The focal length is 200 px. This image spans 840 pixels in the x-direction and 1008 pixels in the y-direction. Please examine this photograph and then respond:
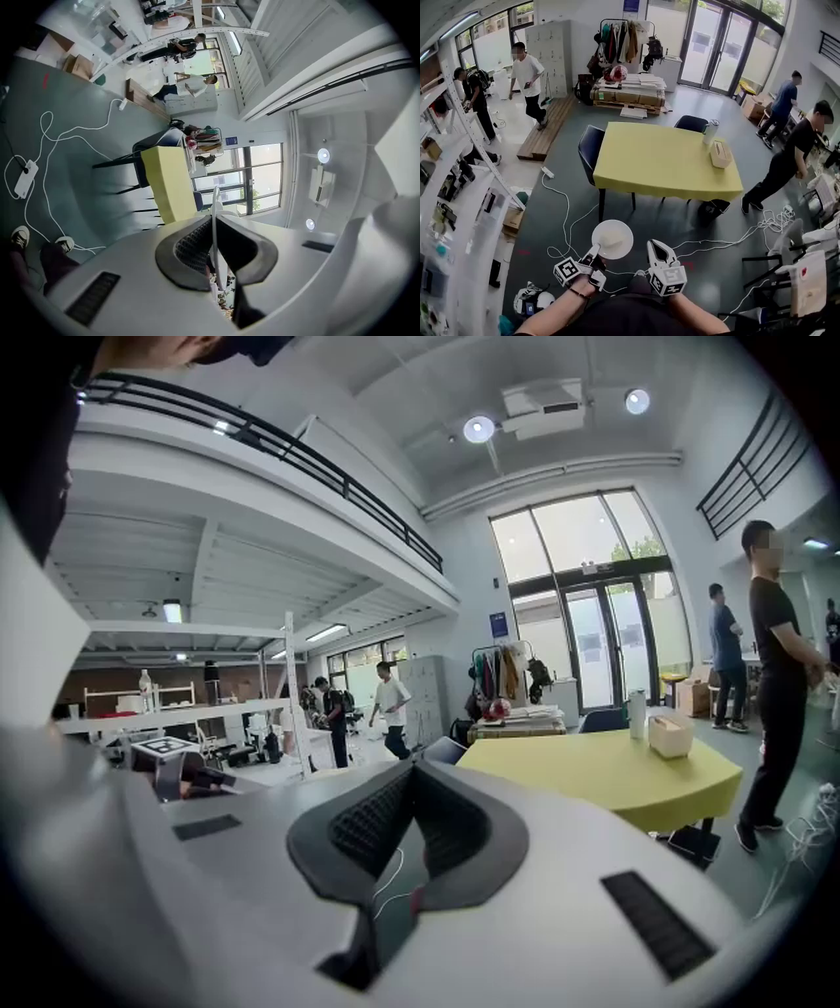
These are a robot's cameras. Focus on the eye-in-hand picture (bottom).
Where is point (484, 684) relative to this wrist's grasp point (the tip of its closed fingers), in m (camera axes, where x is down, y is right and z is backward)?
(0.235, 1.111, -3.088)

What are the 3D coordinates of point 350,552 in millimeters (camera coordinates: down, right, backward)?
(-1056, -624, -1635)

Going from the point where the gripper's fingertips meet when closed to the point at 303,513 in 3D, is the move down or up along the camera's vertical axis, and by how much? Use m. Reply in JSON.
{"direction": "up", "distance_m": 1.257}

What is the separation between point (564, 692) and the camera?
280.2 centimetres

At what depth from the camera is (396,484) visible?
3084 mm

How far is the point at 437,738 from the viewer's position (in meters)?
3.749

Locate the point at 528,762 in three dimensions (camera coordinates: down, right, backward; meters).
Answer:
(0.442, 0.504, -0.791)

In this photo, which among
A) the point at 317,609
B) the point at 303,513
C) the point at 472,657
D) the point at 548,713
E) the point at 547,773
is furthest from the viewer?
the point at 472,657

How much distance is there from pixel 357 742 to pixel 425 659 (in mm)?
2707

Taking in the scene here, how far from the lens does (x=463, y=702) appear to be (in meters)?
3.956

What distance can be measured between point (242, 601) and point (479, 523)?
15.486 feet

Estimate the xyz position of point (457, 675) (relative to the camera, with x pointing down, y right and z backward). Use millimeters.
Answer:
(166, 798, -4025)

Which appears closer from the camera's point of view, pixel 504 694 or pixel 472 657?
pixel 504 694

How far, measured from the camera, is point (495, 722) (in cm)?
256.3

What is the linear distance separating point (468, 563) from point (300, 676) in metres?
5.525

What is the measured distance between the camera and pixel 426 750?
994mm

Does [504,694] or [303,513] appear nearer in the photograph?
[303,513]

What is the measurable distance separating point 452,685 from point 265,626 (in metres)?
4.120

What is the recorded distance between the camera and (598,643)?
2875 mm

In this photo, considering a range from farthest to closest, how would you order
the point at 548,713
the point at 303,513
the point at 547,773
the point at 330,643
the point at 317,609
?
the point at 330,643
the point at 317,609
the point at 548,713
the point at 303,513
the point at 547,773

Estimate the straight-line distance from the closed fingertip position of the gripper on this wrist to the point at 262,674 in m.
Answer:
1.831

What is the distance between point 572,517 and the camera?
285.6cm

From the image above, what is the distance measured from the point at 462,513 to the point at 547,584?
245.5 centimetres

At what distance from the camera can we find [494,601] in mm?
3592

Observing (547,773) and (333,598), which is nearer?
(547,773)

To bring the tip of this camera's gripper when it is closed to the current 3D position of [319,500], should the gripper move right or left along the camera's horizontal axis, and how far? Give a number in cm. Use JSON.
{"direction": "left", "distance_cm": 79.3}

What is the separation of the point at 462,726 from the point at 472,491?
14.713 feet
